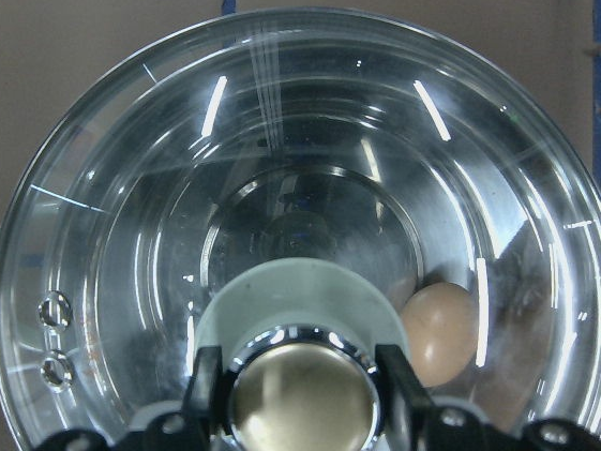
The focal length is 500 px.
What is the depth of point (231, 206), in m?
0.293
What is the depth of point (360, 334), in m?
0.147
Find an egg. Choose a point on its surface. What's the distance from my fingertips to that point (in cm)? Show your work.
Where the fingertips would meet: at (298, 376), depth: about 16.0 cm
Egg: at (440, 314), depth: about 26.6 cm
Ahead = object depth - fingertip depth = 26.6 - 16.0 = 10.6 cm
Right of the fingertips: about 8.4 cm
Down from the fingertips: about 0.7 cm
Straight-line distance = sqrt(ahead^2 + right^2 + down^2) = sqrt(10.6^2 + 8.4^2 + 0.7^2) = 13.5 cm
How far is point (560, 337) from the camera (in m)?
0.204
